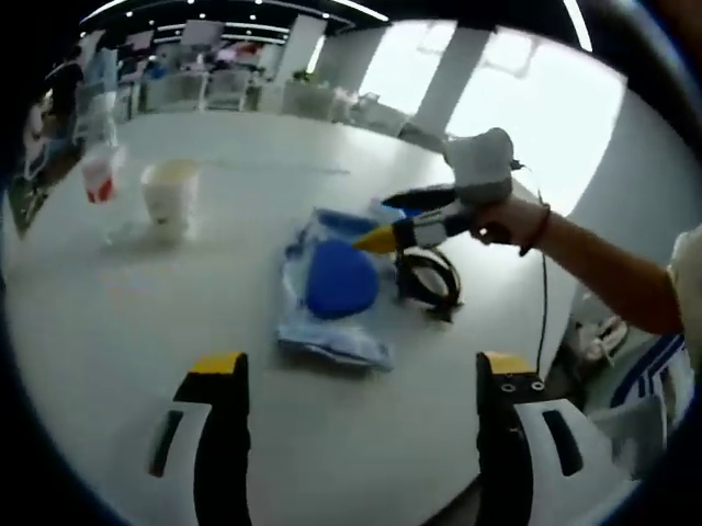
Input: Depth to the paper cup located at <167, 197>, please.
Output: 160 mm.
Input: Can you tell how far point <264, 327> is from the camera?
Output: About 184 mm.
Input: Is point <440, 118> in excess of 4000 mm from the lens? (Y/N)
Output: N
Input: Work out whether point <253, 87> or point <318, 404> is the more distant one.
Output: Probably point <253, 87>.
Input: From where this photo was taken, how far away is point <387, 365>?
Output: I'd estimate 180 mm.
Input: Point <163, 206> or point <524, 259>: which one is farther away from the camera?
Output: I think point <524, 259>.
